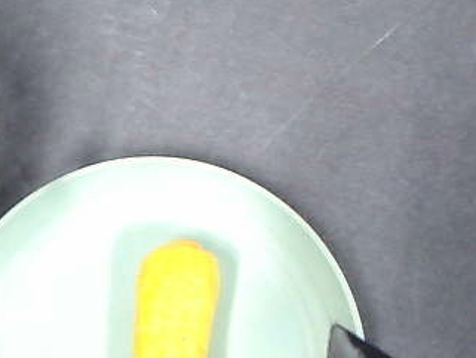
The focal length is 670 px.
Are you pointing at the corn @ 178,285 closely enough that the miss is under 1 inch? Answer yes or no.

No.

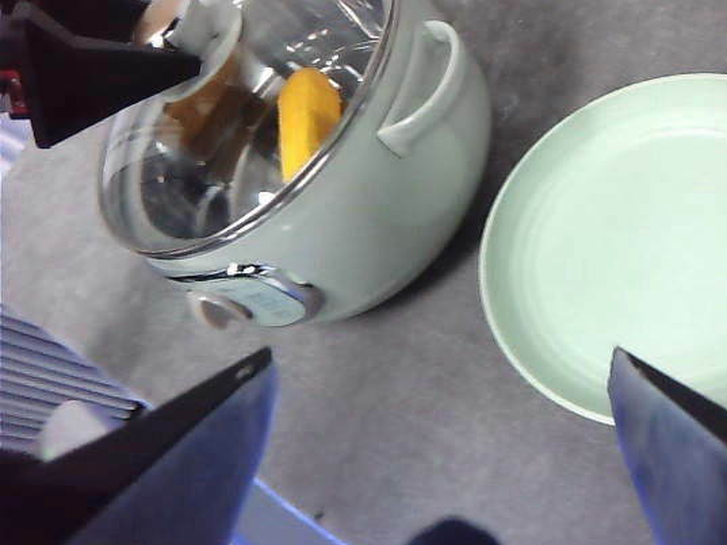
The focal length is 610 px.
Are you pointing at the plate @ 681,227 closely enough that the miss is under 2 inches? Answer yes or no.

No.

